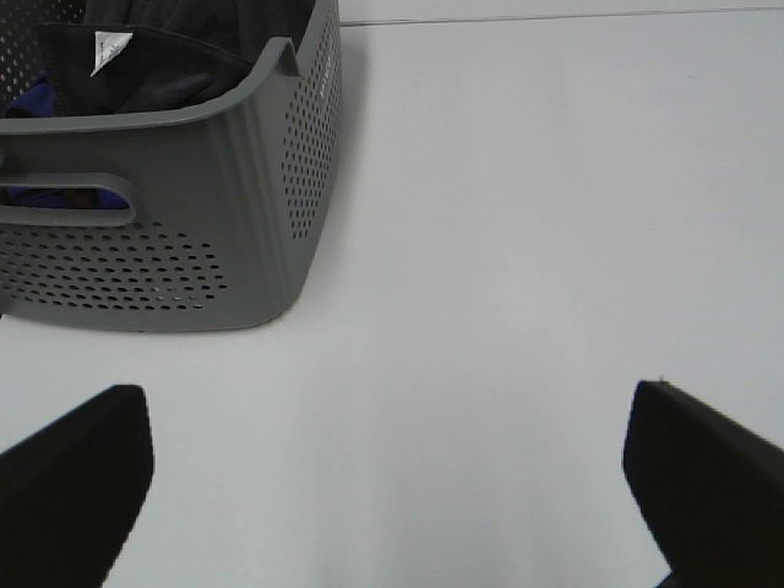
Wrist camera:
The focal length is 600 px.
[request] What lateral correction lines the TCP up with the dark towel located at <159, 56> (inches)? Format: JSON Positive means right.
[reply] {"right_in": -6.3}
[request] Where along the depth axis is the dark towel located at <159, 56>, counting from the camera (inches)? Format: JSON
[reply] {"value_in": 17.2}
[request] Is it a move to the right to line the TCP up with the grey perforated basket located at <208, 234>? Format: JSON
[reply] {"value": false}
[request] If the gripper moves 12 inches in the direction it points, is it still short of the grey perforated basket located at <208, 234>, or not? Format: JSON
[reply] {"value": false}
